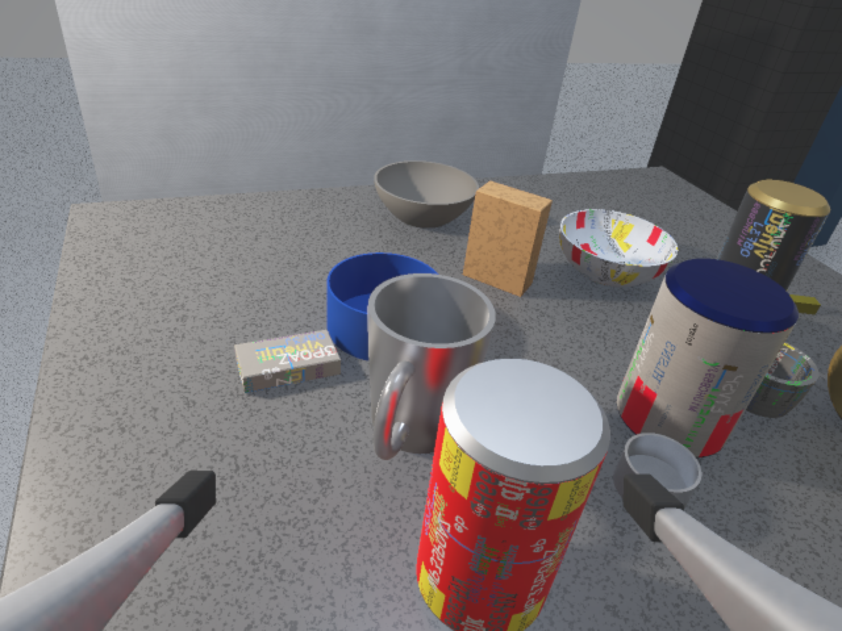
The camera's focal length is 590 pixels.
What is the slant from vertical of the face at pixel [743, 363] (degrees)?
0°
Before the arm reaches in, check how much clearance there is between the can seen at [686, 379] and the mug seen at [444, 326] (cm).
10.2 centimeters
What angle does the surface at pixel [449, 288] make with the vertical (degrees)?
3°
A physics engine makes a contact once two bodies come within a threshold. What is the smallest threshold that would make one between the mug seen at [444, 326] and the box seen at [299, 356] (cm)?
3.4 centimeters
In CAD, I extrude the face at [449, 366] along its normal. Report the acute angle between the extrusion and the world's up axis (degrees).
87°
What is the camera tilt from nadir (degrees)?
54°
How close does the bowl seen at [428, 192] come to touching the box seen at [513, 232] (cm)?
4.9 centimeters
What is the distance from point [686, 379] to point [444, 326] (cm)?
14.8 centimeters
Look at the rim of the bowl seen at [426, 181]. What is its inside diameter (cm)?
10.2 centimeters
